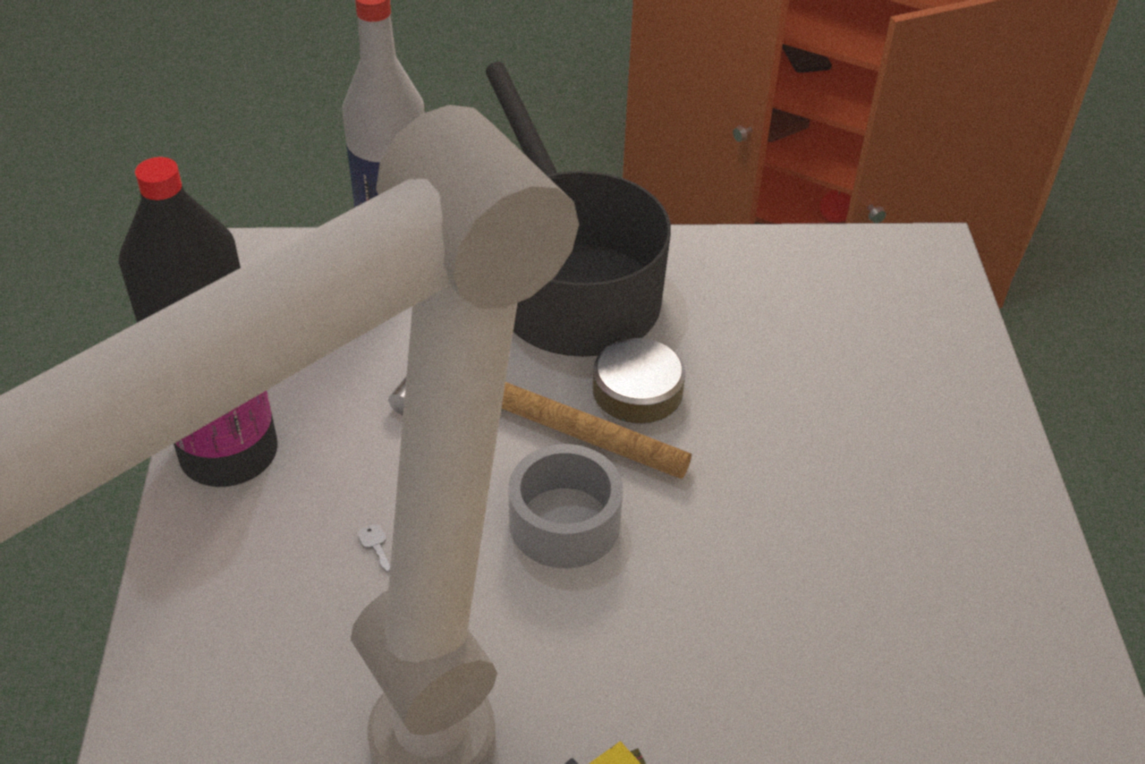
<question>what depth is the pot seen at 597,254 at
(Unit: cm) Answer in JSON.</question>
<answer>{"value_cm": 137.4}</answer>
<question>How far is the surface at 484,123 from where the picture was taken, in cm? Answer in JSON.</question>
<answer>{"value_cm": 65.5}</answer>
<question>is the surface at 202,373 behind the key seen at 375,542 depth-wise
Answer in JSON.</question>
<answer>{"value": false}</answer>
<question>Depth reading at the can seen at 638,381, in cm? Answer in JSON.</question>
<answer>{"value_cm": 120.6}</answer>
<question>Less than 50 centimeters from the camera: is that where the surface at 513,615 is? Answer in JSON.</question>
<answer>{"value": false}</answer>
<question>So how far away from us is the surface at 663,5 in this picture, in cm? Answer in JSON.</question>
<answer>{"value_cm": 228.7}</answer>
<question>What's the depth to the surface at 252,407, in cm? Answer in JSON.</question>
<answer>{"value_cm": 111.4}</answer>
